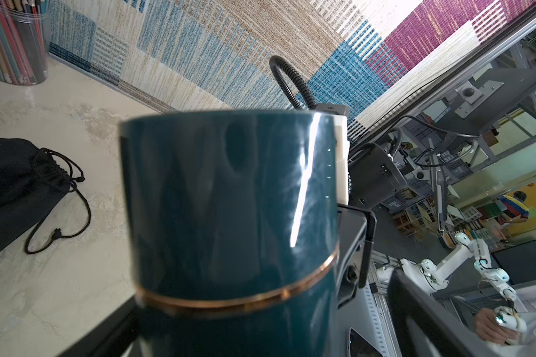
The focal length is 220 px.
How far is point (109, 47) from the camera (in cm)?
53.2
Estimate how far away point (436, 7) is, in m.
0.492
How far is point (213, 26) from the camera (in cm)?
50.1
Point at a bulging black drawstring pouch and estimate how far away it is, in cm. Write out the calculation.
Pixel: (29, 183)
Endpoints: (39, 148), (39, 251)
Apparent size = 251 − 148 = 103 px
Physical size ≈ 14.3 cm
Depth = focal length × physical size / apparent size = 220 × 14.3 / 103 = 30.5 cm
